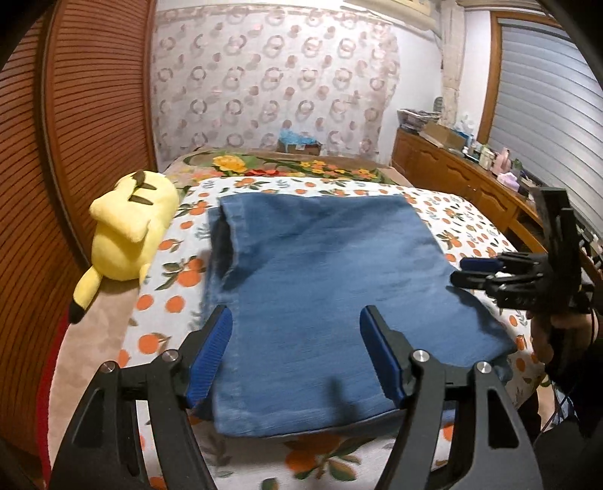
distance camera the spot at pixel (154,194)
1) 0.6 meters
2) 0.3 meters
Answer: 1
Along the optical axis, what's the offset from the spot at pixel (419,430) to the spot at pixel (253,101)?
1) 1.6 meters
2) 0.9 meters
Answer: 1
Please estimate how far the spot at pixel (215,158) lies from the spot at pixel (395,146).
1) 14.5 meters
2) 3.6 meters
3) 1.8 meters
4) 7.2 meters
Answer: 3
What depth would a depth sensor at the camera report for the spot at pixel (215,158)?
1) 1.2 meters
2) 2.3 meters
Answer: 1
Which one's further back, the spot at pixel (223,116) or the spot at pixel (395,146)?
1) the spot at pixel (395,146)
2) the spot at pixel (223,116)
Answer: 1
How far away does the spot at pixel (178,144) sit from the point where this was shot?
1) 2.7 meters
2) 1.2 meters
3) 1.8 meters
4) 4.2 meters
Answer: 3
